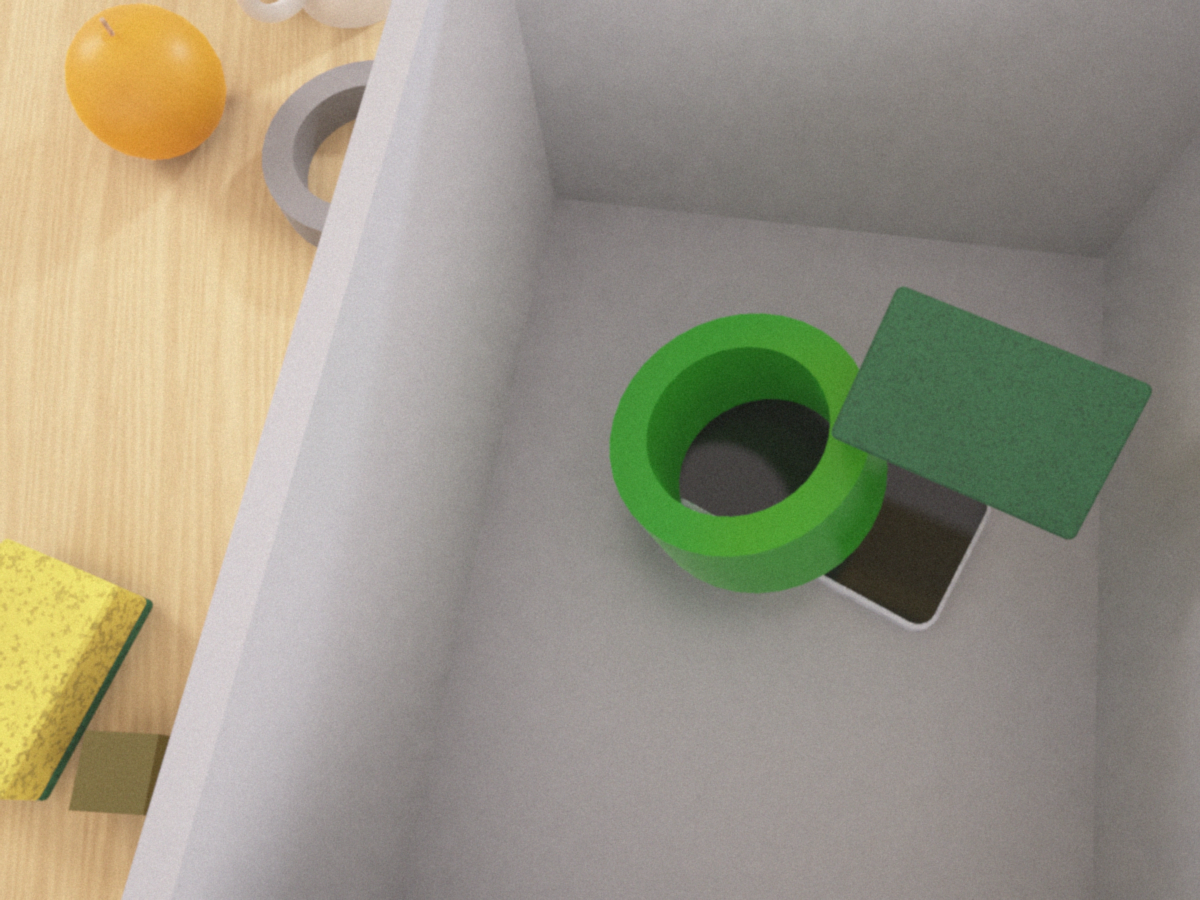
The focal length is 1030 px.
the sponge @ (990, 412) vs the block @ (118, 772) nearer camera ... The sponge
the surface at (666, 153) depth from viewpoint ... 49cm
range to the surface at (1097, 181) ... 45cm
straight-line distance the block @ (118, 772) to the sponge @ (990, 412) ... 37cm
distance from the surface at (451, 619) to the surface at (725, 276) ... 22cm
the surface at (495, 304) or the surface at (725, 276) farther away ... The surface at (725, 276)
